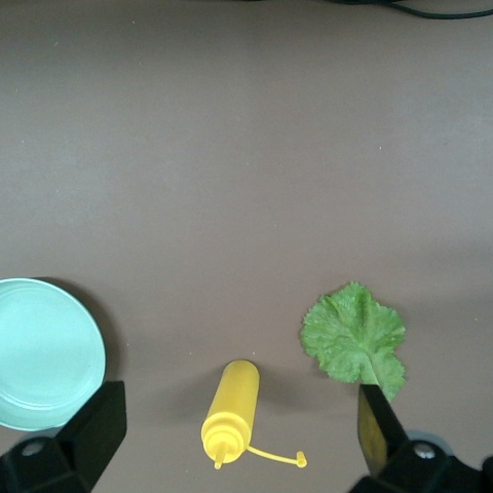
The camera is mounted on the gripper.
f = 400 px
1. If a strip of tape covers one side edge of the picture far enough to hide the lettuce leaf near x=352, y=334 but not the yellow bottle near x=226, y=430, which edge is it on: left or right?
right
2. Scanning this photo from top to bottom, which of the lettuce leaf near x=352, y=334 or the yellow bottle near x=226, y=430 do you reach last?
the yellow bottle
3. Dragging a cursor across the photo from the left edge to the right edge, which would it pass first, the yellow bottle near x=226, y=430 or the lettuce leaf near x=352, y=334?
the yellow bottle
